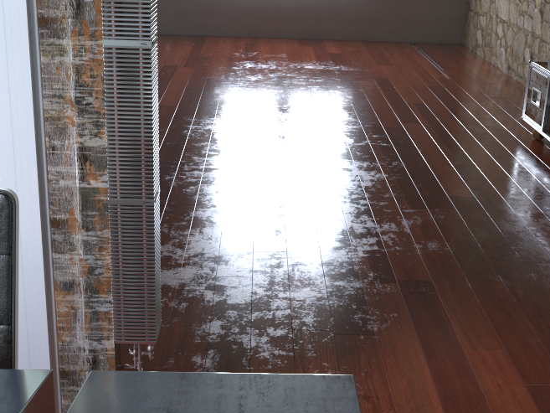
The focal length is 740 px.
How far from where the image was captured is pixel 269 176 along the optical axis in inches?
159

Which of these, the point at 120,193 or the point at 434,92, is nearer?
the point at 120,193

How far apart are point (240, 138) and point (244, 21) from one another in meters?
3.85

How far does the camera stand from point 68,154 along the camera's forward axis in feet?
6.00

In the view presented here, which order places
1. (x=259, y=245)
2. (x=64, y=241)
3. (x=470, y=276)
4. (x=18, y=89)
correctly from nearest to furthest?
(x=18, y=89), (x=64, y=241), (x=470, y=276), (x=259, y=245)

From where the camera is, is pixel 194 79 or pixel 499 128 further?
pixel 194 79

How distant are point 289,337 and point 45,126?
1.18 metres

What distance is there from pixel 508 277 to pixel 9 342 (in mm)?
2228

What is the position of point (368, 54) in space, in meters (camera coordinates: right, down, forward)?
(0.96, -1.54, 7.45)

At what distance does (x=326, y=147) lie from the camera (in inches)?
180

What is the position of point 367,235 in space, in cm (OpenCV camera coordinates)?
(42, 13, 337)

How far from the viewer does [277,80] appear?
20.4 feet

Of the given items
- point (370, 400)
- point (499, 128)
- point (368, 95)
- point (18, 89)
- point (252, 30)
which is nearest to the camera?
point (18, 89)

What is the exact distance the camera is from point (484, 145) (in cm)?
471

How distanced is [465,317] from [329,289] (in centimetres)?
52

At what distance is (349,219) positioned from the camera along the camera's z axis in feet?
11.6

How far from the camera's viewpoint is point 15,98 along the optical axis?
1769mm

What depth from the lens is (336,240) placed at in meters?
3.31

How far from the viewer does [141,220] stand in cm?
186

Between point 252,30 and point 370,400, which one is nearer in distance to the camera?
point 370,400

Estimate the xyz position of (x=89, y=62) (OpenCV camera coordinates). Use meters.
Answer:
(-0.44, -0.34, 1.74)

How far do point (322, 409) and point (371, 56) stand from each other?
6.51m

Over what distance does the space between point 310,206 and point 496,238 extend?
2.92 feet
